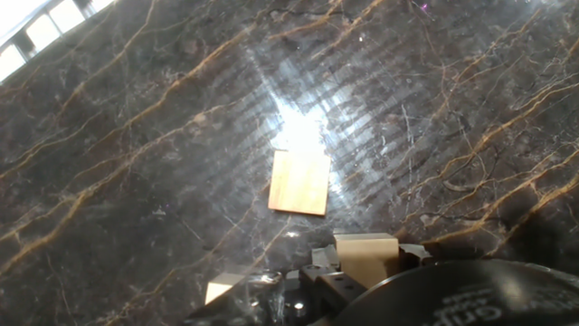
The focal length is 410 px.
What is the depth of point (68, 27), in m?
0.25
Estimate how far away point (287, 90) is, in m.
0.24
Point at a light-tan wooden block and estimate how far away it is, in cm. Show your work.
Position in the image: (300, 176)
Opposite edges: (296, 212), (303, 152)
Span in pixels = √((303 - 296)² + (212 - 152)²) = 60 px
Real span ≈ 3.1 cm
Distance from the camera = focal length · real span / span in pixels = 410 · 3.1 / 60 = 21.2 cm
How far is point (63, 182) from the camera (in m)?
0.24
